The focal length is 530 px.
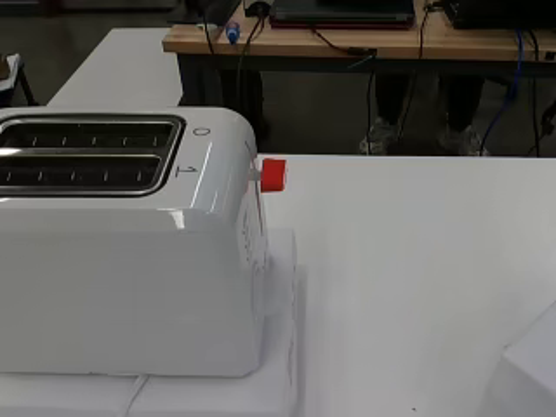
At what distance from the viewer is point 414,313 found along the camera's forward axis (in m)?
0.55

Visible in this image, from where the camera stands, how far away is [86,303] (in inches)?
15.46

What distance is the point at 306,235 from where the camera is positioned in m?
0.65

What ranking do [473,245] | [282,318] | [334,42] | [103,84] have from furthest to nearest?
[103,84], [334,42], [473,245], [282,318]

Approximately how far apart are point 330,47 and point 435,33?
21.9cm

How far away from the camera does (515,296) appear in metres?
0.56

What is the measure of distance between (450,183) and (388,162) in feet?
0.30

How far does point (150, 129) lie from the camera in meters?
0.43

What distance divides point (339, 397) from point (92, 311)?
0.770 ft

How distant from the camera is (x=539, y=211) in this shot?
0.65m

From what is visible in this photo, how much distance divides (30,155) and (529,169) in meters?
0.61

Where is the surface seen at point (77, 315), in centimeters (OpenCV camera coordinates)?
(-15.4, 8.1, 40.2)

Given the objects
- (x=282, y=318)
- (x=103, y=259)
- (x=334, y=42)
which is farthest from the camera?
(x=334, y=42)

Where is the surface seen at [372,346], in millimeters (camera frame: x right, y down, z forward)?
(91, 137, 524)

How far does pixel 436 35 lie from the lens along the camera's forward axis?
109.6 centimetres

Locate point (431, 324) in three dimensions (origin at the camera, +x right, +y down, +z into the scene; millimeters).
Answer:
(154, 118, 540)

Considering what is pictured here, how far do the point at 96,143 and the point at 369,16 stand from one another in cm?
82.7

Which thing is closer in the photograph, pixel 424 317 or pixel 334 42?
pixel 424 317

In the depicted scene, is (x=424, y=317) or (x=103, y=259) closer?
(x=103, y=259)

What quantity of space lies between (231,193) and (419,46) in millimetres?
827

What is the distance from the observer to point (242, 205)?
38.6 cm

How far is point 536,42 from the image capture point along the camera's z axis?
103.8 cm
